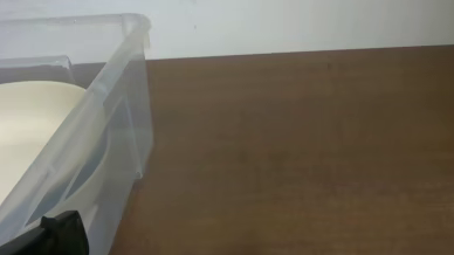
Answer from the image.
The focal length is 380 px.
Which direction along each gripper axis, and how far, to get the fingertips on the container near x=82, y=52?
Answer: 19.6 cm to the left; 5.4 cm down; 30.3 cm forward
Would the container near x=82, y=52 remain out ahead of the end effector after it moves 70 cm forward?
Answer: nope
